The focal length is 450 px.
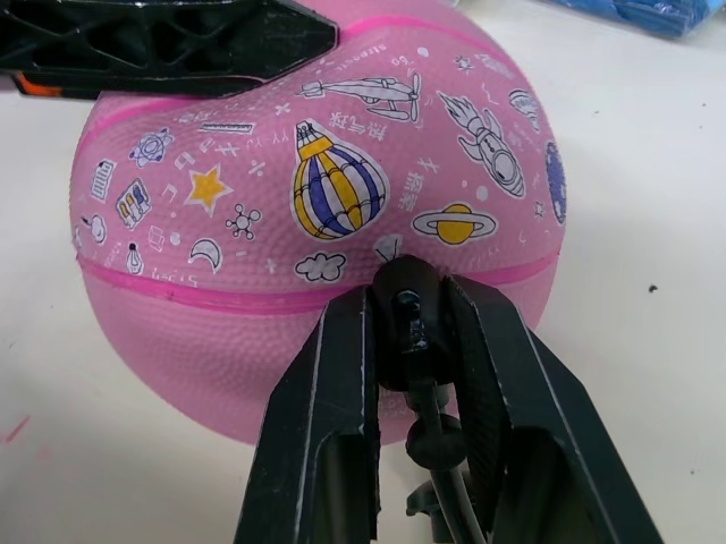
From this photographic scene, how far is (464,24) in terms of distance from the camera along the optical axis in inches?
4.84

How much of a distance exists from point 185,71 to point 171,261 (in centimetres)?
4.6

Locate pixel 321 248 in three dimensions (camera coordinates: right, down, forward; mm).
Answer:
(-9, -5, 97)

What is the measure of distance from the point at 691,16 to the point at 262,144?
424mm

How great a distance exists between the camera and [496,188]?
10.7 centimetres

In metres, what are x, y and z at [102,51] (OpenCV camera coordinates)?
(-0.064, -0.054, 0.108)

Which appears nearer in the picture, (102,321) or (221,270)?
(221,270)

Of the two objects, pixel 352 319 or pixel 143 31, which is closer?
pixel 352 319

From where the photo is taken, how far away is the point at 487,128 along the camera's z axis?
0.353 feet

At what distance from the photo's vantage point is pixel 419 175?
0.097 metres

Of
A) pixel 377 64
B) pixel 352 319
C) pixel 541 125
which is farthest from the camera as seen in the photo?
pixel 541 125

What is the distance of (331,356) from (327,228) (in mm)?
33

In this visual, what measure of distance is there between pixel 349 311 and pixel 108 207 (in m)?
0.071

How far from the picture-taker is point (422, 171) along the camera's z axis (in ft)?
0.320

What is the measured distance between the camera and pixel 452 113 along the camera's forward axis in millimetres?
103

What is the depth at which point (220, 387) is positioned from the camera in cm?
11.3

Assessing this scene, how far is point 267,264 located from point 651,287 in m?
0.227

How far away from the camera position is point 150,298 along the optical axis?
107mm

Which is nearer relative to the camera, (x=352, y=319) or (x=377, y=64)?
(x=352, y=319)

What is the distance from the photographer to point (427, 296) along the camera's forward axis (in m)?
0.088

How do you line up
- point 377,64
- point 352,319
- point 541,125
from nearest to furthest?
point 352,319, point 377,64, point 541,125

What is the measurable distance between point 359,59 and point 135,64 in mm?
56

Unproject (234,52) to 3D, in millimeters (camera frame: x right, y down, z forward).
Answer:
(-30, -51, 104)
